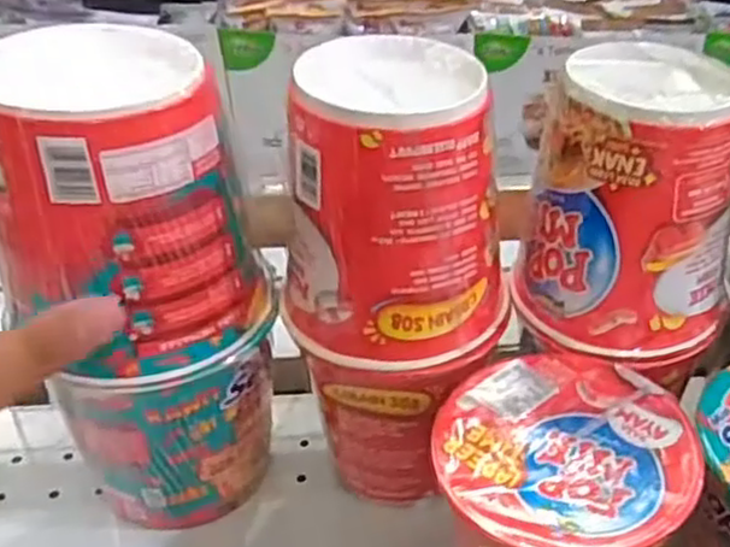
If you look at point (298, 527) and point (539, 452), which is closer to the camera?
point (539, 452)

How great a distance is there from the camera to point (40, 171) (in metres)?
0.303

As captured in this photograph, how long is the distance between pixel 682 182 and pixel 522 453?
0.408ft

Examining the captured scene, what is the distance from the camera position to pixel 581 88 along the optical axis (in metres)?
0.311

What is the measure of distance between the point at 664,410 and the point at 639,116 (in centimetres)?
12.0

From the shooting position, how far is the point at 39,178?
12.02 inches

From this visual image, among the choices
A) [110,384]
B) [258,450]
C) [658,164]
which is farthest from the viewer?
[258,450]

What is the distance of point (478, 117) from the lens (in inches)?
12.10

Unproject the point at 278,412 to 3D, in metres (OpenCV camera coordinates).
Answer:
(-0.046, 0.080, 0.476)

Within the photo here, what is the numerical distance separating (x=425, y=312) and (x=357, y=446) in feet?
0.312

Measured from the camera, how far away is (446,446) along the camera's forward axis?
0.310 m

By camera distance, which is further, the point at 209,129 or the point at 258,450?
the point at 258,450

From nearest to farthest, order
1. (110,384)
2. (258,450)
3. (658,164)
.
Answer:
(658,164) < (110,384) < (258,450)

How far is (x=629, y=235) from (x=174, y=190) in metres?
0.176

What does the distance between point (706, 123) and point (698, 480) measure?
0.138m

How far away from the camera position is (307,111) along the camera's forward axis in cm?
30.6

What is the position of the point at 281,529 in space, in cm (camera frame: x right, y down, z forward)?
(-4.0, 13.1, 41.9)

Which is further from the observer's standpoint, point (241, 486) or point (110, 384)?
point (241, 486)

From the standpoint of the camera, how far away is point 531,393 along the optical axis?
329mm

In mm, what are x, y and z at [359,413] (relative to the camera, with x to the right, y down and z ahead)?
(-1, 65, 377)

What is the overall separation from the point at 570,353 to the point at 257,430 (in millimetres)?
162

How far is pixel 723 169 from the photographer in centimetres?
30.7

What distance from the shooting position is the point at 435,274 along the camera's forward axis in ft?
1.079
